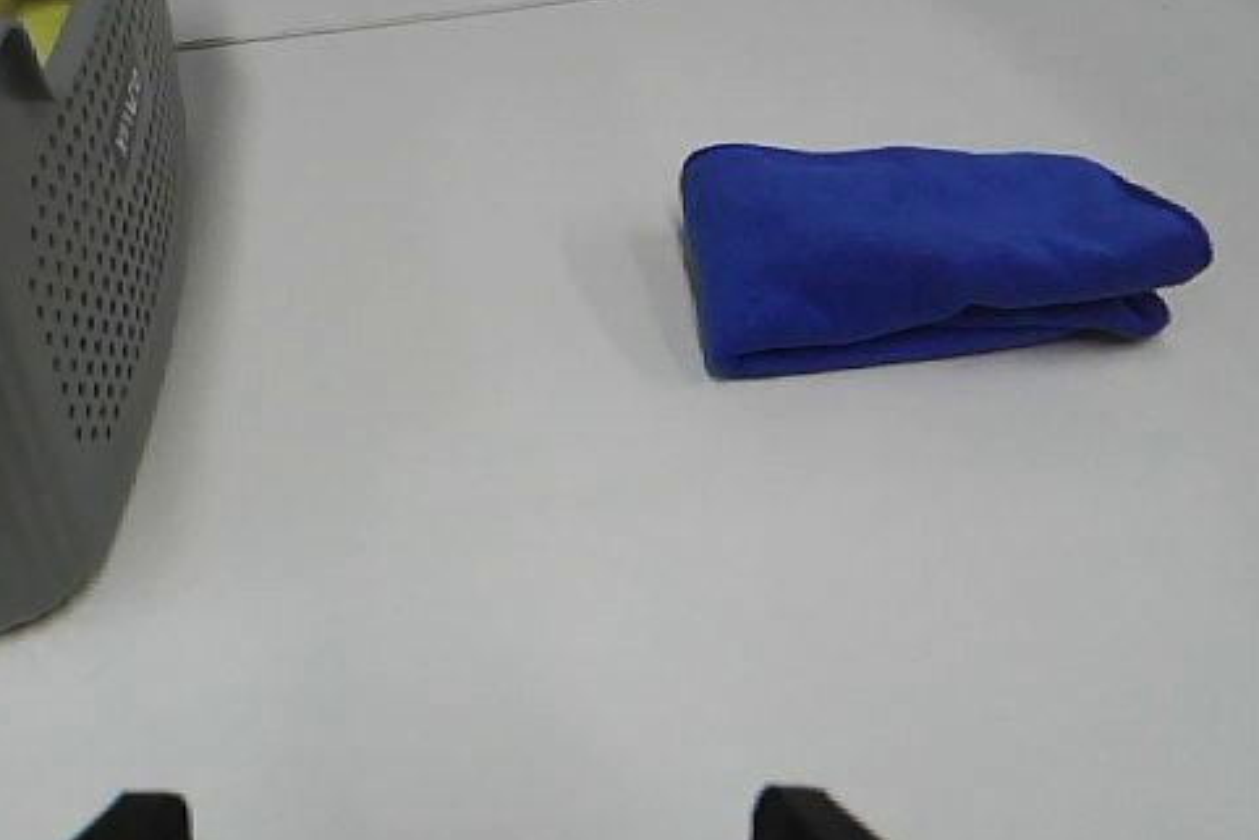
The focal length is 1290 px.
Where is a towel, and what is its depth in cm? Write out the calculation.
Pixel: (904, 252)
Edges: (694, 260), (1210, 260)
Size in pixels = 1210 - 694 = 516 px
Actual size: about 19.3 cm
Distance from the camera = focal length * actual size / size in pixels = 1290 * 19.3 / 516 = 48.2 cm
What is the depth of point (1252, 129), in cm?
61.9
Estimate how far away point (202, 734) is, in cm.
41.5
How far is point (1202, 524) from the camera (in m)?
0.462
